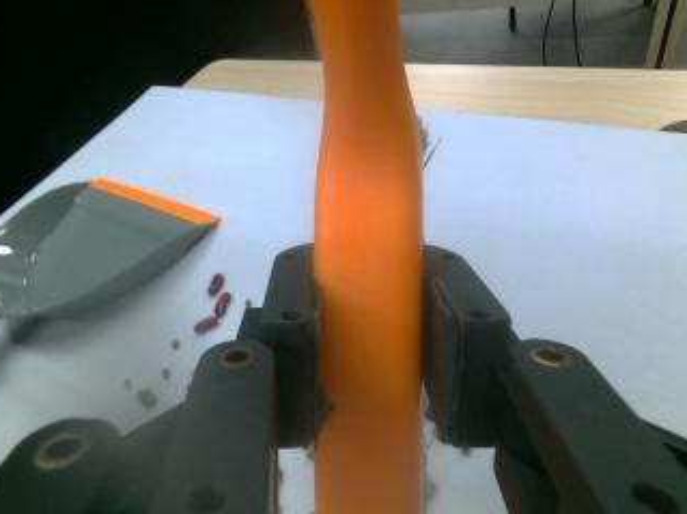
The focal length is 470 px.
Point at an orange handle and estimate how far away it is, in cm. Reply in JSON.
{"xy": [369, 173], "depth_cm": 8.7}
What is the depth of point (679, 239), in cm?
23.8
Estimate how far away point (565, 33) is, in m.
1.435
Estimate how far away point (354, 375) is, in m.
0.089
